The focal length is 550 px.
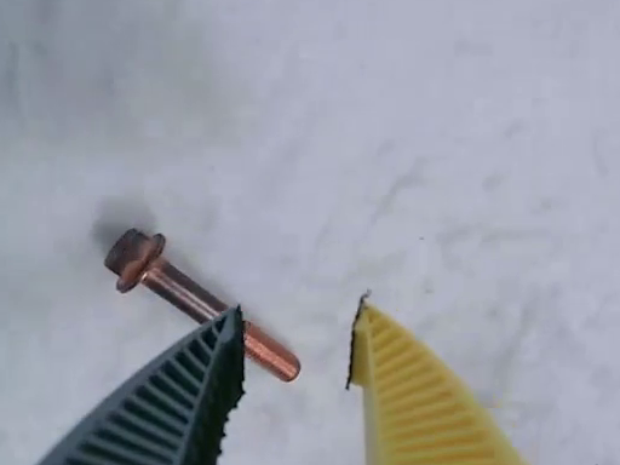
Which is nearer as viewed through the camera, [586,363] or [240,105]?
[240,105]

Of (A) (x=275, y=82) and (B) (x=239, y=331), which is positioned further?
(A) (x=275, y=82)

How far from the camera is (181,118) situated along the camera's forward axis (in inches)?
6.53

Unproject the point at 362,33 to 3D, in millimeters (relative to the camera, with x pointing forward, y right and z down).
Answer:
(180, 17, -65)

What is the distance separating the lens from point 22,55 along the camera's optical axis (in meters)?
0.151

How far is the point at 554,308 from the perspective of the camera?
0.721ft

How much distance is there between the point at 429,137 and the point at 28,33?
130mm

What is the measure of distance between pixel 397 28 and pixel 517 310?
11.4 centimetres

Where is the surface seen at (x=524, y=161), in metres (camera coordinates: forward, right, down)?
(0.206, 0.079, -0.026)

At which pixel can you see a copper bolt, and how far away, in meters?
[195,298], 0.171 meters

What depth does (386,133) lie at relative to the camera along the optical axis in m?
0.187

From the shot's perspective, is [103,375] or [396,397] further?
[103,375]

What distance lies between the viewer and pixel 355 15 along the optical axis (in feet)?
0.586

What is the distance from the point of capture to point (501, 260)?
209 millimetres

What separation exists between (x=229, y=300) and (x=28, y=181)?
0.233 ft

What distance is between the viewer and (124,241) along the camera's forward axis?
16.2 cm

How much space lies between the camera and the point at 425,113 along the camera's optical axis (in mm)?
191

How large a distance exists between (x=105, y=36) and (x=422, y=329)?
0.144 m
